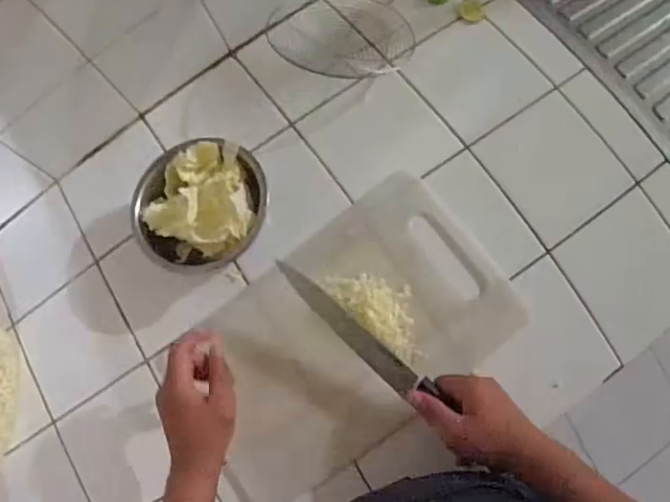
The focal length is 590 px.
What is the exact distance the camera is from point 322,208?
0.70m

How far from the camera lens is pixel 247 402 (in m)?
0.61

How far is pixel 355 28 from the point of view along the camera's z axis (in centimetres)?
76.4

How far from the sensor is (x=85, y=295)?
2.372 feet

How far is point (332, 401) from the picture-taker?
0.62m

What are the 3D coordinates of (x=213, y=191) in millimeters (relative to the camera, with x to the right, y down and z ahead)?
(-137, -69, 663)

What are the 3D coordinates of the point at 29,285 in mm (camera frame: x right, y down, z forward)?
(-428, 42, 749)

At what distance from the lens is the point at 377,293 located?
0.64m

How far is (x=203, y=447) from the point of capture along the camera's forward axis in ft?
1.74

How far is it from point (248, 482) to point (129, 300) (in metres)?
0.27

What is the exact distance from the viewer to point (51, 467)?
2.128 feet

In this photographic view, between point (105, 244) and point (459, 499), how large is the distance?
21.72 inches

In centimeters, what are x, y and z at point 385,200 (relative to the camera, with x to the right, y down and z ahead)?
(6.0, -6.0, 69.3)

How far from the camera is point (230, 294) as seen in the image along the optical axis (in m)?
0.68
